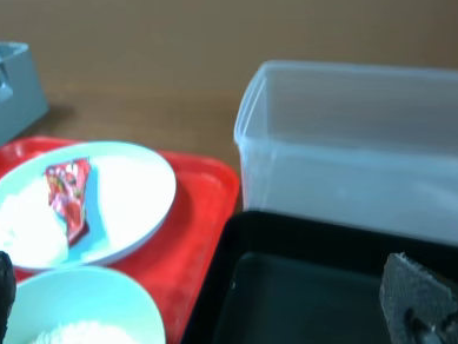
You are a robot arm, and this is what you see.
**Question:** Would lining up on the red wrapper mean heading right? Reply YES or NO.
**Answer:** NO

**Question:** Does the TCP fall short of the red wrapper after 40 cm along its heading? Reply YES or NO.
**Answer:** NO

